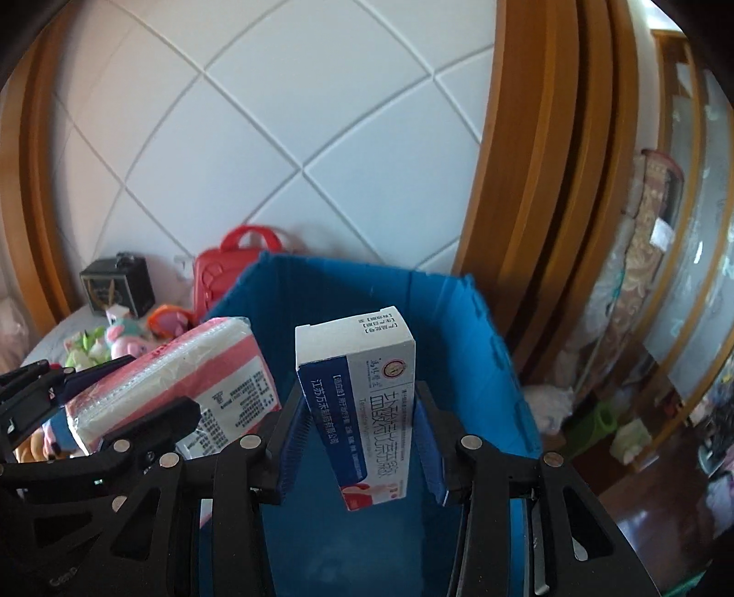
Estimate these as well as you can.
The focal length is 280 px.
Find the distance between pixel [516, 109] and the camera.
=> About 43.8 cm from the camera.
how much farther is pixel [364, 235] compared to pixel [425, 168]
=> Estimated 10.0 cm.
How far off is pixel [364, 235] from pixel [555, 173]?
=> About 52.1 cm apart.
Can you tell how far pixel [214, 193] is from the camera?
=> The depth is 63.1 cm.
